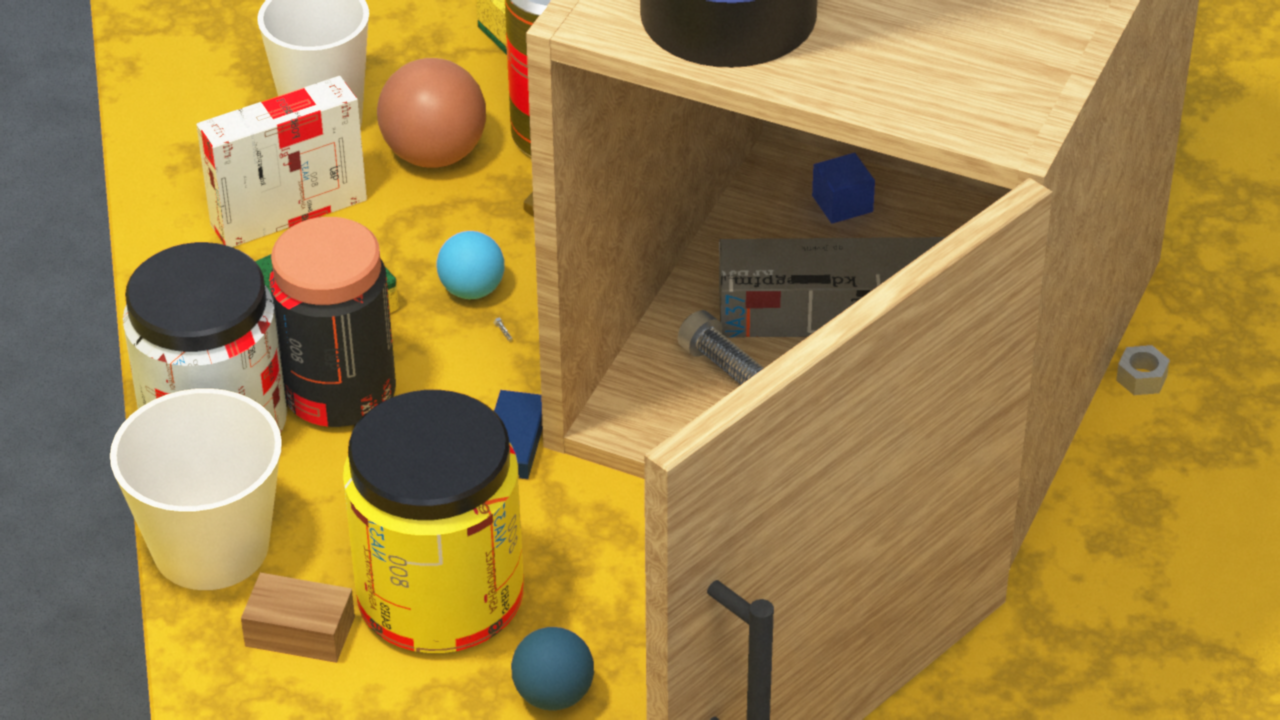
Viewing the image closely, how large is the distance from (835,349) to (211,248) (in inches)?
18.16

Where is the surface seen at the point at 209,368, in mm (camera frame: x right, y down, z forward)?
(-231, 5, 1651)

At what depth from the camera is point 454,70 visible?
186.3cm

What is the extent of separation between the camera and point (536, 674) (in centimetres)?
156.0

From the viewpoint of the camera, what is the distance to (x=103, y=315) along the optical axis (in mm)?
3144

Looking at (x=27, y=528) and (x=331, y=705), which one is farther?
(x=27, y=528)

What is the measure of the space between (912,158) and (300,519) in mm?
426

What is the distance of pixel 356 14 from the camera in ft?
6.189

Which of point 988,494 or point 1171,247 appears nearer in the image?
point 988,494

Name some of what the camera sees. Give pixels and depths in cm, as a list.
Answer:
- jar (332, 320): 167.0 cm
- cup (316, 43): 191.4 cm

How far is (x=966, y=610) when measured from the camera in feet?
5.261

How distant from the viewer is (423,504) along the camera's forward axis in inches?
60.42

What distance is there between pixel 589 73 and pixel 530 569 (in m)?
0.273

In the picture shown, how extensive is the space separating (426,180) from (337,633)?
380mm

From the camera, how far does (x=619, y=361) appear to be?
1.754 m

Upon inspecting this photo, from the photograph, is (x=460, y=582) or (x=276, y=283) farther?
(x=276, y=283)

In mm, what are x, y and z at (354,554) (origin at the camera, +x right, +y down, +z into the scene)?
(-148, 101, 1595)

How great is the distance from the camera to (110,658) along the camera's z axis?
9.244 feet
